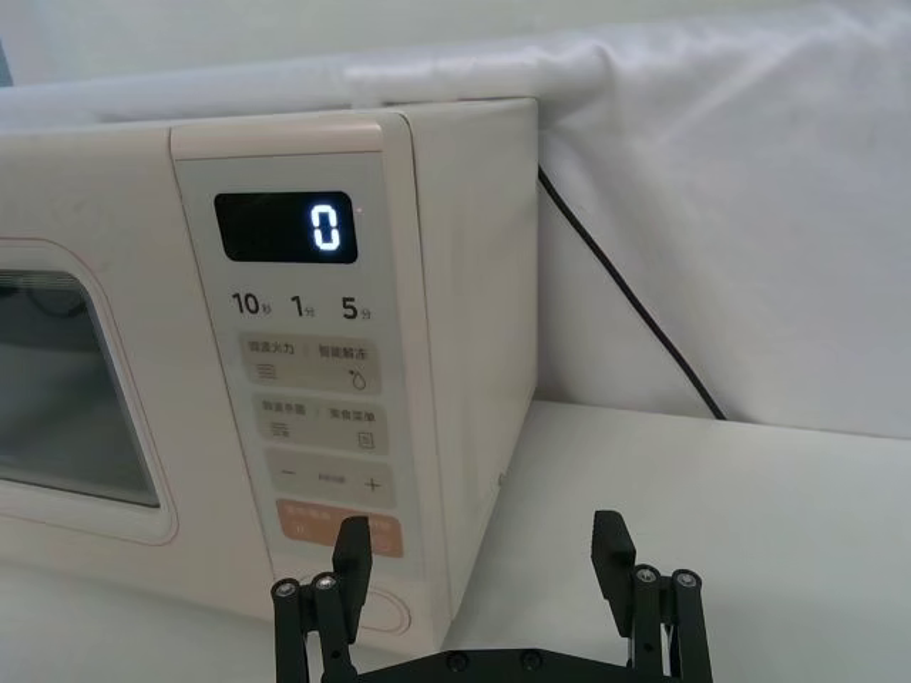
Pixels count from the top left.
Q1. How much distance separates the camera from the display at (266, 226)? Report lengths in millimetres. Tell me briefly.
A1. Maybe 192 millimeters.

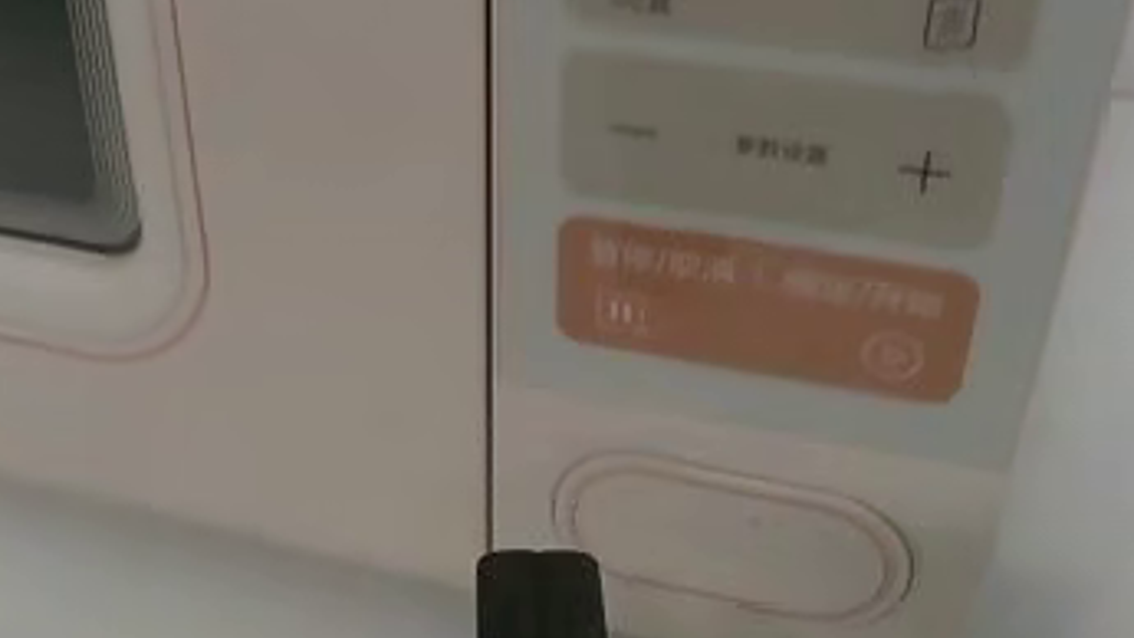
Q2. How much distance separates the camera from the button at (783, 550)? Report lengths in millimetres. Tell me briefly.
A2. Maybe 209 millimeters.

